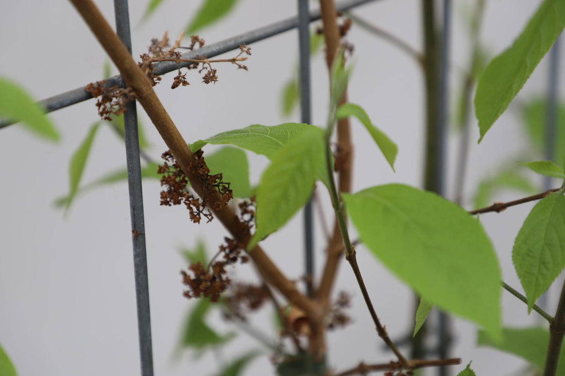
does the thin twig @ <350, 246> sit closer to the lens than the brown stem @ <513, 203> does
Yes.

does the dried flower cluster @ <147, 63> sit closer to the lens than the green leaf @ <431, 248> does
No.

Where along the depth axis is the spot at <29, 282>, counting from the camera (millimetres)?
About 369 millimetres.

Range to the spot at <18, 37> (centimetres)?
About 33.0 centimetres.

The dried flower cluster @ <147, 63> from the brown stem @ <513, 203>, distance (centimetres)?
About 16.2 centimetres.

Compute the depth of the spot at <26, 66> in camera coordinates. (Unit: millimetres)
About 333 millimetres.

